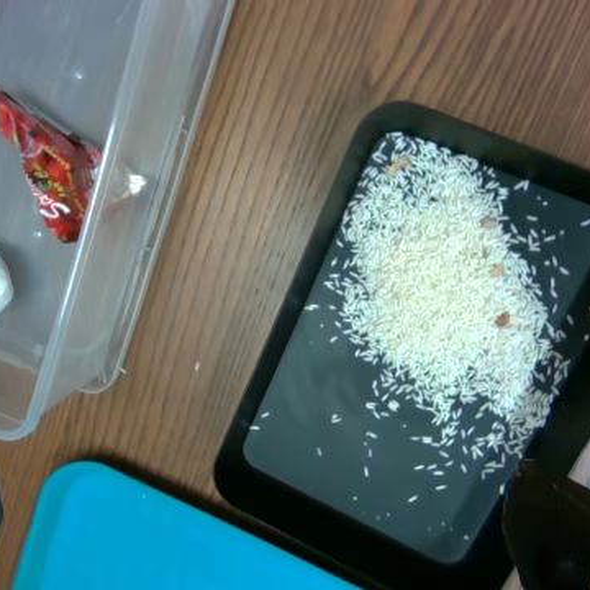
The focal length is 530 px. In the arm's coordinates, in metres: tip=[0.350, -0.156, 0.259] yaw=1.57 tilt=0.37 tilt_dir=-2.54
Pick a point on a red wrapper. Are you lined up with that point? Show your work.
Red wrapper: pixel (59, 156)
Spot straight below the gripper: (336, 296)
Error right in the image ≈ -0.178 m
Error up in the image ≈ 0.090 m
Image right, in the arm's axes = (cos(yaw), sin(yaw)) = (cos(1.57), sin(1.57)) = (0.001, 1.000)
Image up, in the arm's axes = (-sin(yaw), cos(yaw)) = (-1.000, 0.001)
Move = error right × image right + error up × image up = -0.178 × (0.001, 1.000) + 0.090 × (-1.000, 0.001) = (-0.090, -0.178) m
Goal = tip + move = (0.350, -0.156) + (-0.090, -0.178) = (0.260, -0.334) m
Distance to move = √((-0.090)² + (-0.178)²) = 0.199 m
Lined up (within 0.02 m)? 0.199 ≥ 0.02, so no
